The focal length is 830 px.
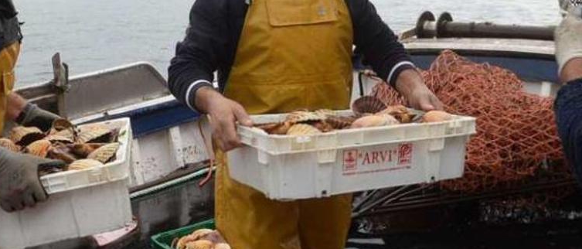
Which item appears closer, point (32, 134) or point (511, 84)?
point (32, 134)

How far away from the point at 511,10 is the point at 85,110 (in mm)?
26967

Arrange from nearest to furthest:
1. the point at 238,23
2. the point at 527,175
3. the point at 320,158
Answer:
the point at 320,158
the point at 238,23
the point at 527,175

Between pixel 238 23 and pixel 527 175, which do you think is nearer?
pixel 238 23

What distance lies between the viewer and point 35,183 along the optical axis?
251 centimetres

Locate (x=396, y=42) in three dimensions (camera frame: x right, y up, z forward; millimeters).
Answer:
(467, 366, 3707)

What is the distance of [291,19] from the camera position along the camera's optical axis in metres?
3.30

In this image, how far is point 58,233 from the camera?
105 inches

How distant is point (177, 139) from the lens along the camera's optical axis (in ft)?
22.7

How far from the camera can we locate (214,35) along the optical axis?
3313mm

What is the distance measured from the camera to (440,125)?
295 cm

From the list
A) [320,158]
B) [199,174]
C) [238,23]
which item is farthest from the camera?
[199,174]

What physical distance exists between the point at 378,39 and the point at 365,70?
3.54m

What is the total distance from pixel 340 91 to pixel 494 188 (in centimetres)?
274

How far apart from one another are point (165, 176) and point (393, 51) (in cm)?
365

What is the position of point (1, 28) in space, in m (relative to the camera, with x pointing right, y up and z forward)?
(-0.99, 0.33, 2.76)

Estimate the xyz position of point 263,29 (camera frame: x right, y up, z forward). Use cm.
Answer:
(-11, 38, 328)

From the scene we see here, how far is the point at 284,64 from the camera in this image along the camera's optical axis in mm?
3316

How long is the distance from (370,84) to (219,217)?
419 centimetres

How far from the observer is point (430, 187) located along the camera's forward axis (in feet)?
19.5

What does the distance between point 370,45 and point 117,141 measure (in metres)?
1.23

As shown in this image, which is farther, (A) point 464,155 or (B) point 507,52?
(B) point 507,52

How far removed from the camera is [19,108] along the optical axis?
3504 millimetres
